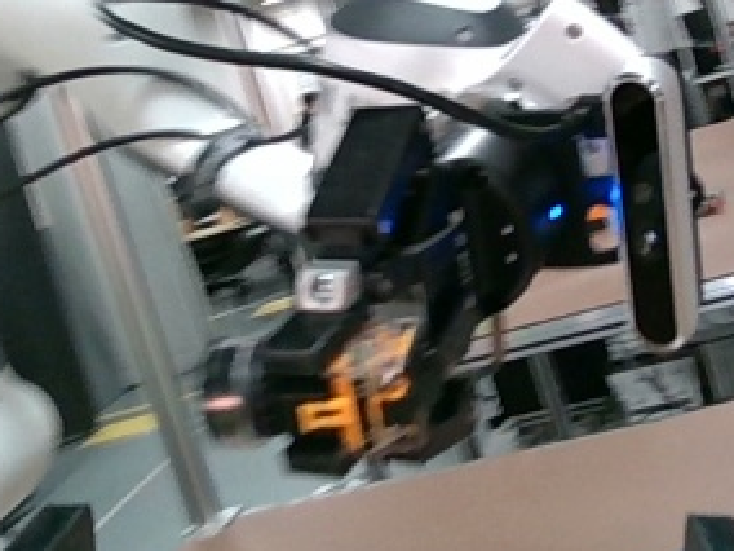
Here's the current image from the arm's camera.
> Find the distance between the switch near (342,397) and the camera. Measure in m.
0.316
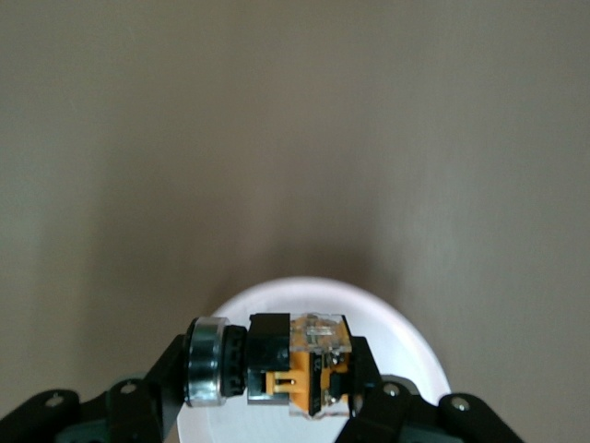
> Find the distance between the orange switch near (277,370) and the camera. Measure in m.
0.129
